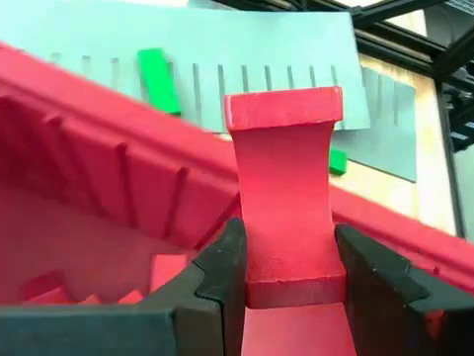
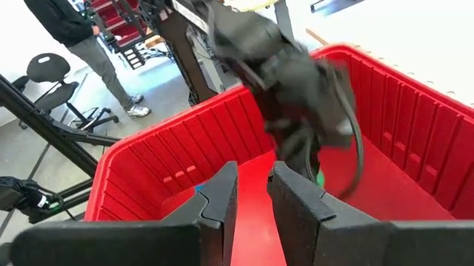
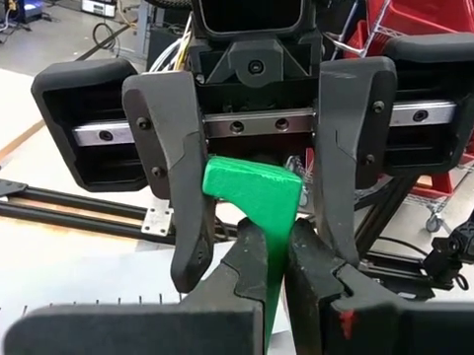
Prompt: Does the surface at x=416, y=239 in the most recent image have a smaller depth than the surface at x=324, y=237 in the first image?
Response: Nope.

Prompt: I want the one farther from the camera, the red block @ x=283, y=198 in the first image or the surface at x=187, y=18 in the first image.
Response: The surface at x=187, y=18 in the first image.

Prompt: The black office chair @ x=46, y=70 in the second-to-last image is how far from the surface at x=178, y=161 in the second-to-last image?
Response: 2963 millimetres.

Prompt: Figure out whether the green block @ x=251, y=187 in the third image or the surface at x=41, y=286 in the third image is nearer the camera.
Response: The green block @ x=251, y=187 in the third image.

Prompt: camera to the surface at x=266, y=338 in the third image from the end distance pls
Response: 325 millimetres.

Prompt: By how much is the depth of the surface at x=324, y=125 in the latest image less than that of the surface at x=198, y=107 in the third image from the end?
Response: 286 millimetres.

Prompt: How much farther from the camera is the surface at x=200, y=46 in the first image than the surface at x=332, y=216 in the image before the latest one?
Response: 375 millimetres.

